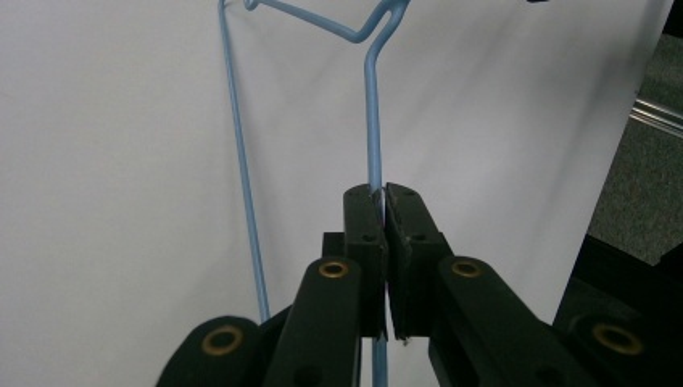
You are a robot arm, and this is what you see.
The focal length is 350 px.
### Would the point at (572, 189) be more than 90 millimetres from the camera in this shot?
Yes.

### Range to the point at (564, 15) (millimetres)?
273 millimetres.

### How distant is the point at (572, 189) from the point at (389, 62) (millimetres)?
146 millimetres.

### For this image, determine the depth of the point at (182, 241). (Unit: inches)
7.6 inches.

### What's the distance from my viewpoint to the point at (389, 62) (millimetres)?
253 millimetres.

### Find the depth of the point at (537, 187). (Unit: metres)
0.205 metres.

